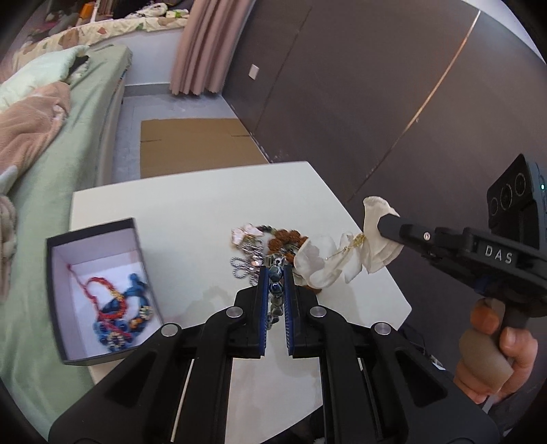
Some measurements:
Can you see whether pixel (200, 58) or pixel (127, 219) is farther from the camera? Return JSON. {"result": "pixel (200, 58)"}
please estimate depth for pixel (262, 113)
Use cm. Return JSON. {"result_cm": 114.4}
does the camera sit more than 200 centimetres from pixel (265, 56)
Return JSON. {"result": false}
Between pixel (127, 219) and pixel (265, 56), what's the distance? Use cm. Return JSON. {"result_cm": 130.6}
Say the depth of pixel (274, 186). Use cm. Return JSON. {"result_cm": 35.5}
